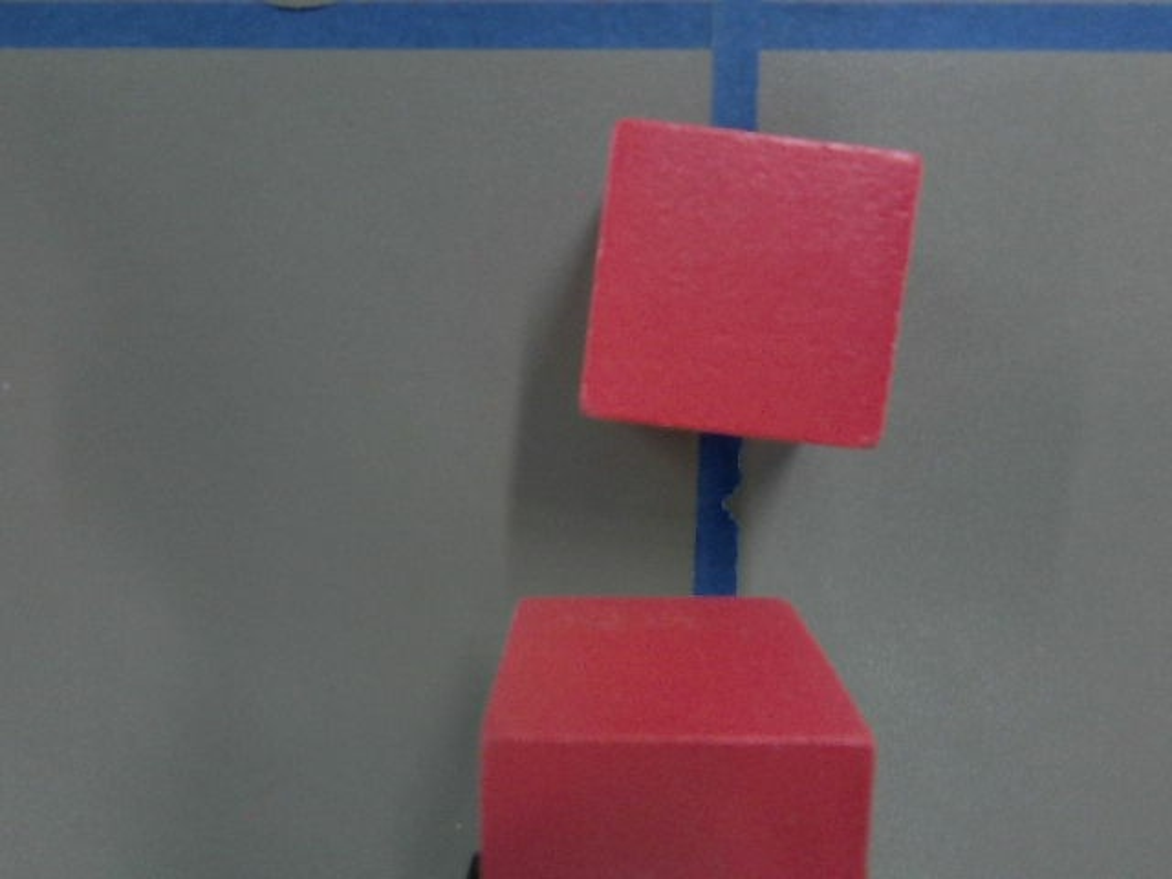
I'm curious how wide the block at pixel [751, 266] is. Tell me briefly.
The breadth of the block at pixel [751, 266] is about 5 centimeters.
